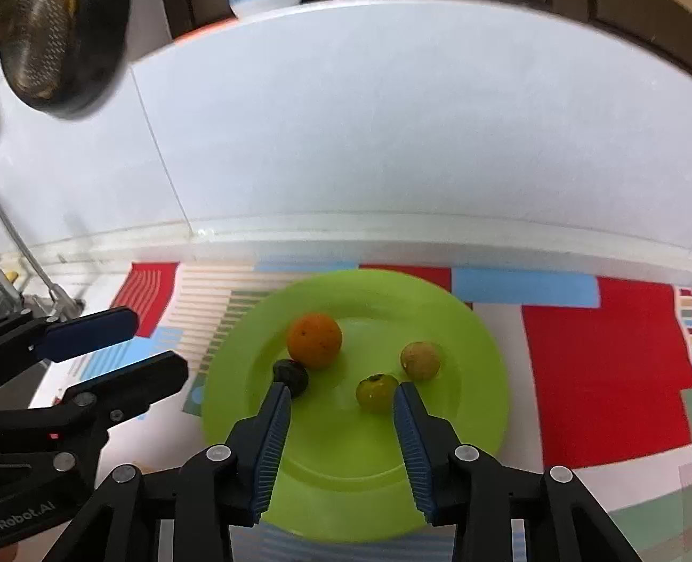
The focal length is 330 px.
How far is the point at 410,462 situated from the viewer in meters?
0.09

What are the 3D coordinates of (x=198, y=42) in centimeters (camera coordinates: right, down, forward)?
(-11.6, -19.4, 19.2)

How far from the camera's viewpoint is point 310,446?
0.20m

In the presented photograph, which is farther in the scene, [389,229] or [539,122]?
[389,229]

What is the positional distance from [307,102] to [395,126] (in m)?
0.07

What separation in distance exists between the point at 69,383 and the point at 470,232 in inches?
16.88

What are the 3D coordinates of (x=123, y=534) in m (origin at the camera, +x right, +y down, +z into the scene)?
(-0.047, 0.052, 0.041)

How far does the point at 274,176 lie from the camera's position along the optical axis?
10.99 inches

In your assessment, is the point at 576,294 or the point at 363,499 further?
the point at 576,294

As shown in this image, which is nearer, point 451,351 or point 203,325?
point 451,351

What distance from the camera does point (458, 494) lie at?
0.215 feet

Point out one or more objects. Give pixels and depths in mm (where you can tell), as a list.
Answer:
- dark plum (292, 376)
- green plate (476, 416): 190 mm
- green tomato (376, 392): 200 mm
- tan round fruit (420, 360): 214 mm

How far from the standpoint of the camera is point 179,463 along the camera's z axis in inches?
7.73

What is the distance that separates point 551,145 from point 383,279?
0.617 feet

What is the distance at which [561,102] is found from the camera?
18.4cm

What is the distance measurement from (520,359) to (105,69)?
0.44 m

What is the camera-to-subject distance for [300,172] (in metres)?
0.27

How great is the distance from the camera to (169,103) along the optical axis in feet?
0.76
